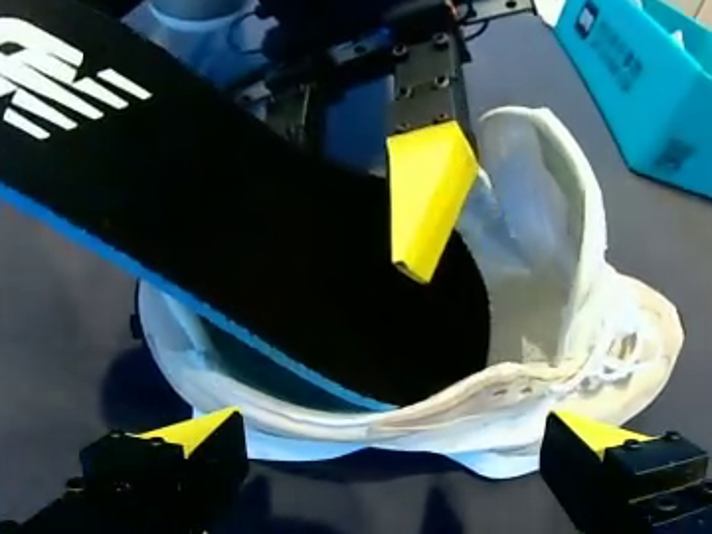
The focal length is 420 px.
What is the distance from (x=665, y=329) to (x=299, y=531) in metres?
0.22

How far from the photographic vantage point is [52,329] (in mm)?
210

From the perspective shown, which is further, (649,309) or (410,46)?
(649,309)

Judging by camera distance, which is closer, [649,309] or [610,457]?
[610,457]

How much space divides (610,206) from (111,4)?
1012mm

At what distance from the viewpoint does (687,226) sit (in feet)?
1.08

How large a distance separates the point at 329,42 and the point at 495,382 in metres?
0.13

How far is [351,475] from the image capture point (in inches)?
7.52

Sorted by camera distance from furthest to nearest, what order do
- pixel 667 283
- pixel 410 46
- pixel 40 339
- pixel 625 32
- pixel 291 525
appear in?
pixel 625 32
pixel 667 283
pixel 40 339
pixel 291 525
pixel 410 46

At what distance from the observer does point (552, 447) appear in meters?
0.09

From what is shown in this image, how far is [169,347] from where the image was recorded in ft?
0.41

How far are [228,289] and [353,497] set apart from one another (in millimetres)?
151

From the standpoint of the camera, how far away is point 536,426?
157 millimetres

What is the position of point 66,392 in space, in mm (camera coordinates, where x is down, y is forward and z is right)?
(72, 191, -170)

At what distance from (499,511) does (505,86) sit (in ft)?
1.36

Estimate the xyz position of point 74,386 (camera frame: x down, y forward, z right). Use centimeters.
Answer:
(6.8, 19.4, -16.5)

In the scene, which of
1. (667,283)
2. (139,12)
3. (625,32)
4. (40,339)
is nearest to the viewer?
(40,339)

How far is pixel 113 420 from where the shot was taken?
18.9 centimetres

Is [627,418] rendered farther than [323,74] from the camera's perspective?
Yes

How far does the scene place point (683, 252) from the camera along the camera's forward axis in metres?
0.31

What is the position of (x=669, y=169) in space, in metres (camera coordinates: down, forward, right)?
(-0.106, 0.345, 0.333)

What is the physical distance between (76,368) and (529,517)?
26.9cm

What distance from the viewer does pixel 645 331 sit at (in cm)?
18.1
